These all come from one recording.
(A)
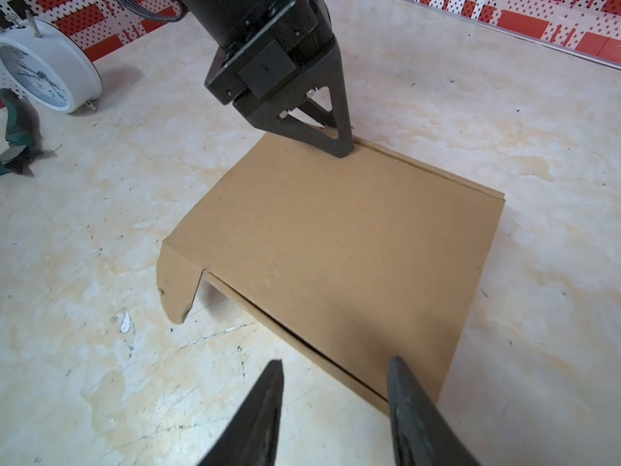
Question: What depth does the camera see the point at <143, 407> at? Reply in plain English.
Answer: 19.7 cm from the camera.

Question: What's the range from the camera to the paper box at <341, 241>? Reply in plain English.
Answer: Around 17.5 cm.

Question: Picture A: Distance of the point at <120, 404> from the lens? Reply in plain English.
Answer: Approximately 20.1 cm.

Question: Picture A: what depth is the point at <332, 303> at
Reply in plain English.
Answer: Approximately 15.8 cm.

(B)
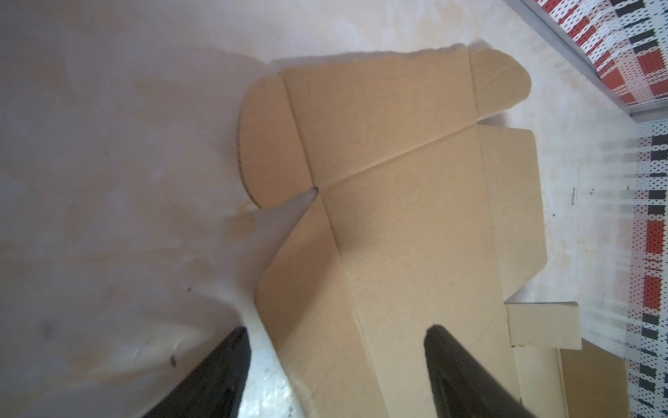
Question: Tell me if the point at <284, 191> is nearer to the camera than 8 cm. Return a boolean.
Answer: False

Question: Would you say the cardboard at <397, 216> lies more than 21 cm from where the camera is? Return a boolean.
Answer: False

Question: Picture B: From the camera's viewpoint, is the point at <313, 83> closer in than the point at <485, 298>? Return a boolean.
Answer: True

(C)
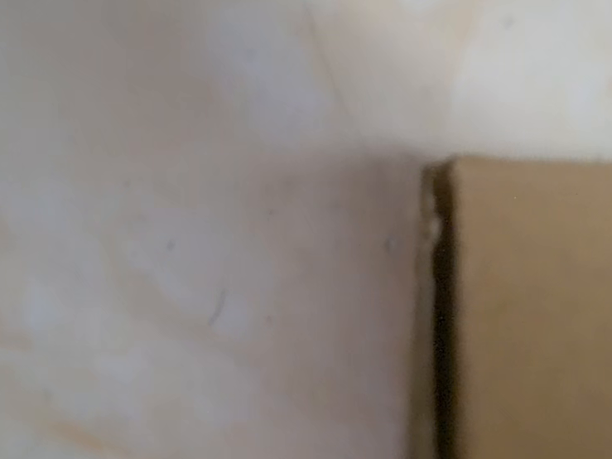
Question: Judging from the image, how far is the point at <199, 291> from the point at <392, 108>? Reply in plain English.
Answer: Somewhere around 4.2 cm.

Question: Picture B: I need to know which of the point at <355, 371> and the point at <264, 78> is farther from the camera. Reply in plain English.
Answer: The farther one is the point at <355, 371>.

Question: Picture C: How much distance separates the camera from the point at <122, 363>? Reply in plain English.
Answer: The point at <122, 363> sits about 10.5 cm away.

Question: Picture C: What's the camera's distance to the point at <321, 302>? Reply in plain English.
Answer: Maybe 8.6 cm.

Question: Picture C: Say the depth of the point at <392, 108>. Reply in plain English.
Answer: 6.8 cm from the camera.

